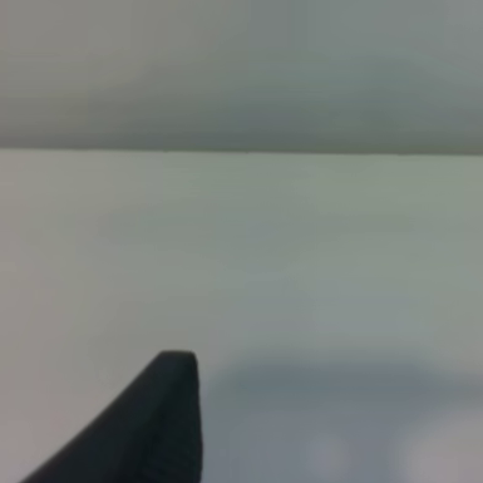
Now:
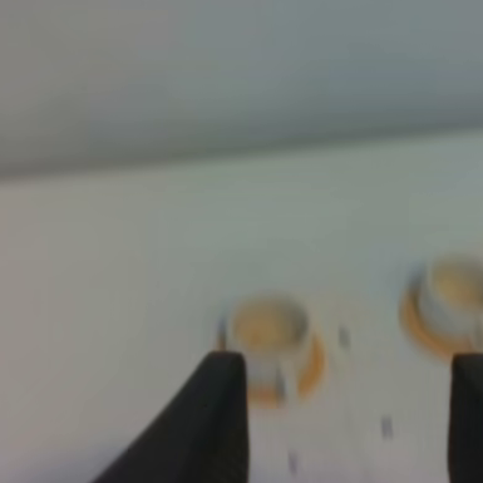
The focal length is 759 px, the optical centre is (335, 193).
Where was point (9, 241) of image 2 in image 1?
[284, 234]
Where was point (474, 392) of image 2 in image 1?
on the gripper
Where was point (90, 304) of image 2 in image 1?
[375, 333]
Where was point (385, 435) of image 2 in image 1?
out of view
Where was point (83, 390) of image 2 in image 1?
[362, 454]
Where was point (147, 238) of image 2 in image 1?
[446, 256]
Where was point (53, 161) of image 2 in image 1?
[331, 139]
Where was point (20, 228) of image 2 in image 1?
[297, 220]
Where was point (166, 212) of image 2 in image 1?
[470, 224]
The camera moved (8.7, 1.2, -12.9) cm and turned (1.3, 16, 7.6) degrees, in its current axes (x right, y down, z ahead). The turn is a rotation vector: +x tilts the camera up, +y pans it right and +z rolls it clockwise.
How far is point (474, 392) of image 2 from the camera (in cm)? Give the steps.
Match in image 1: it moves with the camera, so can't triangulate
Depth by eye ~ 10.4 cm
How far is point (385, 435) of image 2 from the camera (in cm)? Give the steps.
Match in image 1: out of view, so can't triangulate
Depth by eye ~ 48.1 cm
